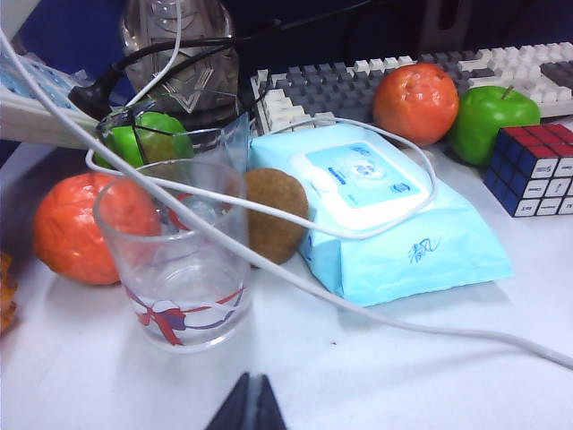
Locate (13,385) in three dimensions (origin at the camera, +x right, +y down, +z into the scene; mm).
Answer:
(-161, 98, 233)

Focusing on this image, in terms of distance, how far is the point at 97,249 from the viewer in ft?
0.840

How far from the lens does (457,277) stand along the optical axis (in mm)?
264

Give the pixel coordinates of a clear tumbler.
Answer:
[176, 253]

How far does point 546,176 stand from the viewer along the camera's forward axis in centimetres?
32.2

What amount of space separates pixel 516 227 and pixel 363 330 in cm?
16.8

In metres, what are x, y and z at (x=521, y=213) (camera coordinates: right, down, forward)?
(0.190, -0.002, 0.341)

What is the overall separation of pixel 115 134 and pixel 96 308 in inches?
5.16

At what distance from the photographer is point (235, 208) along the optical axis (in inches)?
8.28

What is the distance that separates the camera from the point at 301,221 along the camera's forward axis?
0.225m

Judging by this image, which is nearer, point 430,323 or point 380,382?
point 380,382

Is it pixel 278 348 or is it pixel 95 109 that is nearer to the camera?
pixel 278 348

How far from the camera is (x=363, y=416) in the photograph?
0.214 meters

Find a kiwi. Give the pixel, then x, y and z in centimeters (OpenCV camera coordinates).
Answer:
[279, 236], at (-1.0, 1.4, 27.6)

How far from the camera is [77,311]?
0.276 metres

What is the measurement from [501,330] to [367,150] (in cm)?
17.4

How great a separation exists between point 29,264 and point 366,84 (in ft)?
1.251

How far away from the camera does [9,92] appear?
0.848ft

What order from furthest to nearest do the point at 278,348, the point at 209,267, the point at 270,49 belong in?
the point at 270,49
the point at 278,348
the point at 209,267
